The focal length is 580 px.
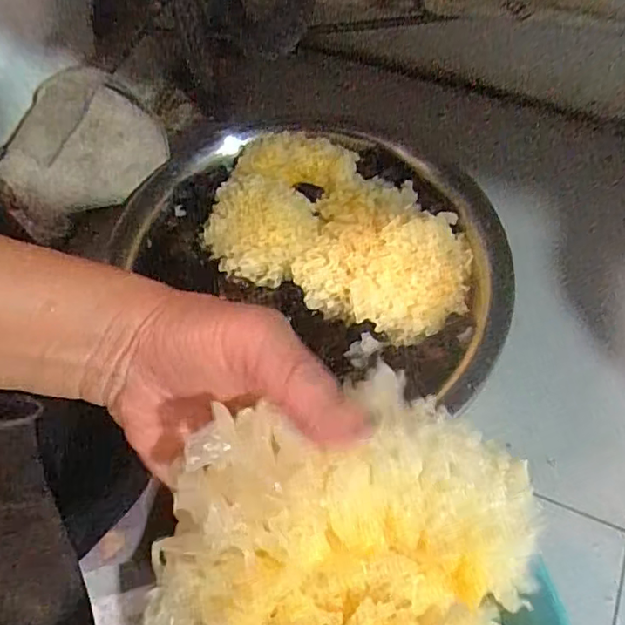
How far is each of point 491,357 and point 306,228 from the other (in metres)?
0.240

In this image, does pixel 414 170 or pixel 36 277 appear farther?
pixel 414 170

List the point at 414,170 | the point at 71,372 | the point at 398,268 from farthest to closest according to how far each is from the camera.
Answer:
the point at 414,170 > the point at 398,268 > the point at 71,372

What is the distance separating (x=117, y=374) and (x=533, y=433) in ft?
1.787

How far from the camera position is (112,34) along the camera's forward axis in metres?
0.477

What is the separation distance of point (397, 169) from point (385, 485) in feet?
1.706

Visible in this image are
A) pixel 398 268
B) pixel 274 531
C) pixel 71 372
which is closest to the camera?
pixel 274 531

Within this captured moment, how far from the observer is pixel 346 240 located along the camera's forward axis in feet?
2.057

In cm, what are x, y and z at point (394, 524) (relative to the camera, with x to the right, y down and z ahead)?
(2.9, 7.5, 20.5)

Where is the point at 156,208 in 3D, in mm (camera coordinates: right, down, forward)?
(-183, -122, 683)

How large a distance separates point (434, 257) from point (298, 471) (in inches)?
17.27

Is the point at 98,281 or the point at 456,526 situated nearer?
the point at 456,526

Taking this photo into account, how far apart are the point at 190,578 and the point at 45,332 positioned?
0.114 m

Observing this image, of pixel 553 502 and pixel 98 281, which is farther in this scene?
pixel 553 502

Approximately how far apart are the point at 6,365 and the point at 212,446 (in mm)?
101

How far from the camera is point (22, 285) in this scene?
24.5 cm

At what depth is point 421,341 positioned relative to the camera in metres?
0.623

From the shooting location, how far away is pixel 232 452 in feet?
0.691

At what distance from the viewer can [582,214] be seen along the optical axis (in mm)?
757

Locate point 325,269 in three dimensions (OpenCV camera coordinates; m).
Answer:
(0.014, -0.047, 0.635)

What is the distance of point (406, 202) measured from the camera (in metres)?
0.652

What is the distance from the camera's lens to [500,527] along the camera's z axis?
0.229 metres

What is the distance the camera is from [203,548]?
0.710 feet
